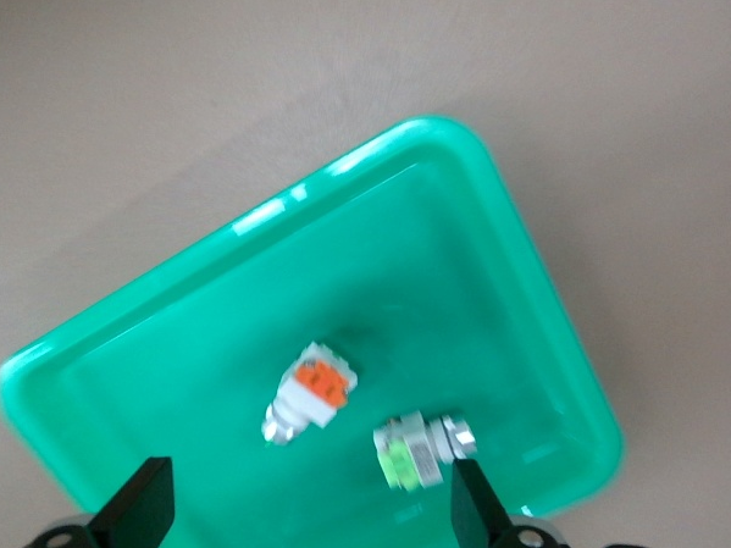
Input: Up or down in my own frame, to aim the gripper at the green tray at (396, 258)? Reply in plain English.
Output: For pointing at the green tray at (396, 258), the required vertical shift in the tool frame is up.
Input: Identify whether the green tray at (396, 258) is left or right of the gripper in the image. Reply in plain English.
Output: In this image, the green tray at (396, 258) sits on the gripper's right.
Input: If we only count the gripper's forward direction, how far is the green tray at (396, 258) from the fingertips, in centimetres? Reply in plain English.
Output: Moving straight along its axis, the tool tip reaches the level of the green tray at (396, 258) after 13.5cm.
